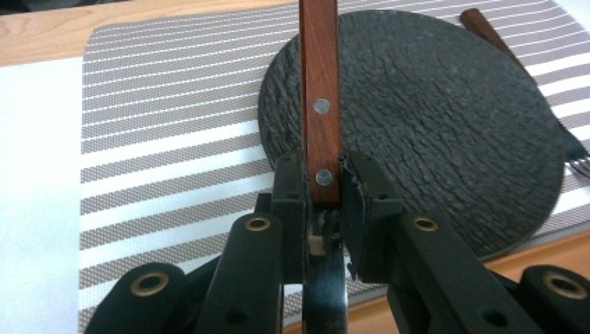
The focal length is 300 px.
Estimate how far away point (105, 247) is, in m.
0.181
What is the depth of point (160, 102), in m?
0.231
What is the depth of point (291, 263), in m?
0.078
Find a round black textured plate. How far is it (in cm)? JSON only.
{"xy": [447, 114], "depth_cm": 22.6}
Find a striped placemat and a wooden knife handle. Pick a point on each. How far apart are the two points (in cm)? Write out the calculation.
Striped placemat: at (177, 171), depth ≈ 20.5 cm
Wooden knife handle: at (322, 35), depth ≈ 10.2 cm
Difference in the image plane ≈ 10.1 cm
Depth difference = 20.5 − 10.2 = 10.3 cm
Straight-line distance = √(difference in the image plane² + depth difference²) = √(10.1² + 10.3²) = 14.4 cm
